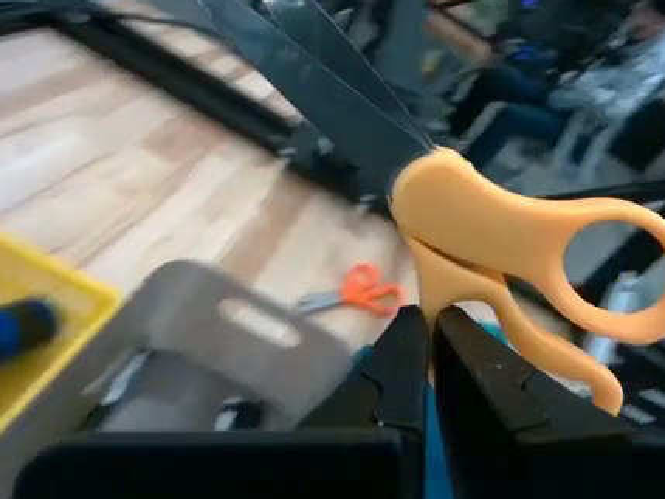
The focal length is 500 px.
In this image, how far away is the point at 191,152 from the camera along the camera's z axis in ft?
1.809

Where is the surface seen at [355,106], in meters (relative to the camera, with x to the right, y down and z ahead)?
(0.005, -0.027, 0.093)

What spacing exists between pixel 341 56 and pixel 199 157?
48.8 centimetres

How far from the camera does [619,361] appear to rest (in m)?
0.622

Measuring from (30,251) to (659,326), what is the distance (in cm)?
33.2

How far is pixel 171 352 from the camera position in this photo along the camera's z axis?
37.2 centimetres

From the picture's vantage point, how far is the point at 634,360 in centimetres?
61.4

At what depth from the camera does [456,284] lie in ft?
0.335

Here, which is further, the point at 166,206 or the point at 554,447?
the point at 166,206

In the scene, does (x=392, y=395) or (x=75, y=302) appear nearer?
(x=392, y=395)

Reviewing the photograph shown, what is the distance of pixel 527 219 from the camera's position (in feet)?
0.320

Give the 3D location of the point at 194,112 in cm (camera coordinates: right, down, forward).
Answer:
(-16.1, -16.3, 61.2)

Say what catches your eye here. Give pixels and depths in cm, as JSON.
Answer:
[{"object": "orange scissors", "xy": [540, 254], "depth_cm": 10.1}]

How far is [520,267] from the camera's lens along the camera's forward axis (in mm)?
102

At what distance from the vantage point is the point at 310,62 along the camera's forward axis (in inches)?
3.58

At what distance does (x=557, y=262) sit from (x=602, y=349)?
527mm

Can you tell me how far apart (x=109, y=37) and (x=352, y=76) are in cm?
63.2

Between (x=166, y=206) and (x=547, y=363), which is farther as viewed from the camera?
(x=166, y=206)
